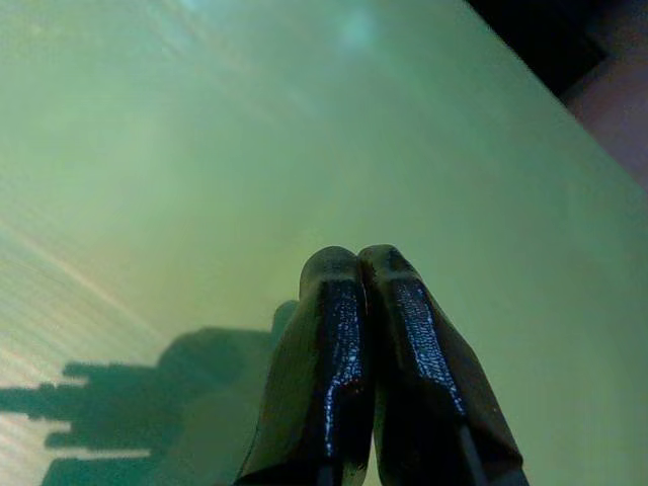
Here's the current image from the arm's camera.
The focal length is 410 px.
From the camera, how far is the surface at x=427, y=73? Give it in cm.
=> approximately 32.4 centimetres
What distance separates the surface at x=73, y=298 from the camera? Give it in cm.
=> approximately 11.8 centimetres
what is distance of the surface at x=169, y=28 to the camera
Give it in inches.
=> approximately 7.4 inches
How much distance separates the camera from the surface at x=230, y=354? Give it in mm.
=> approximately 135 millimetres
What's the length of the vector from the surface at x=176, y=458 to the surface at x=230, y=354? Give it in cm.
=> approximately 3.2 centimetres
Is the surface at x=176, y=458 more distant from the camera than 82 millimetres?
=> yes
